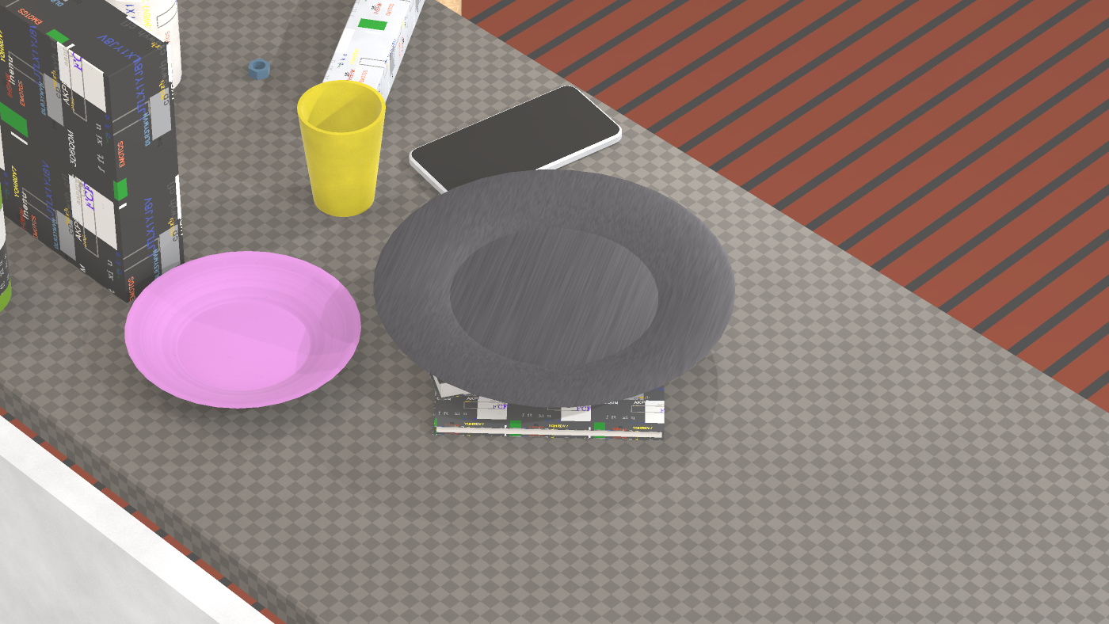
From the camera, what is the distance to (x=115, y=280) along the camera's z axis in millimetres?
2808

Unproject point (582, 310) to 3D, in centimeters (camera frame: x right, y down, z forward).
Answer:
(2.1, -0.1, 277.0)

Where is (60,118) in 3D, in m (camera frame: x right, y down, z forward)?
(-0.363, -0.142, 2.749)

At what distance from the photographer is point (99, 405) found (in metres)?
2.729

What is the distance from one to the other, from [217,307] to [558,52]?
1.374 m

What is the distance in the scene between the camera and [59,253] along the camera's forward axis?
2.852 meters

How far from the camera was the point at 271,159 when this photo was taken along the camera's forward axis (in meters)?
2.944

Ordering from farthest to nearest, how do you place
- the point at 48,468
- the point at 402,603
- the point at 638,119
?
the point at 638,119, the point at 402,603, the point at 48,468

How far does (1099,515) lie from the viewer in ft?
8.728

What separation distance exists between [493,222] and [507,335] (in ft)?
0.405

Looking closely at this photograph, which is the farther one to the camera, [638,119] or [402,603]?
[638,119]

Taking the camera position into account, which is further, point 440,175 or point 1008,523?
point 440,175

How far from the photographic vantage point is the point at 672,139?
401.4 cm

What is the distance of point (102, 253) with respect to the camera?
280.2 centimetres

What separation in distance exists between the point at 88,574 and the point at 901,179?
81.48 inches

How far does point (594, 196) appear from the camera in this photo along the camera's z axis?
112.44 inches

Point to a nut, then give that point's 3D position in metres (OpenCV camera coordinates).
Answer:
(259, 69), at (-0.239, -0.196, 3.029)

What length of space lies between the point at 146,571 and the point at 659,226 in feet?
3.078
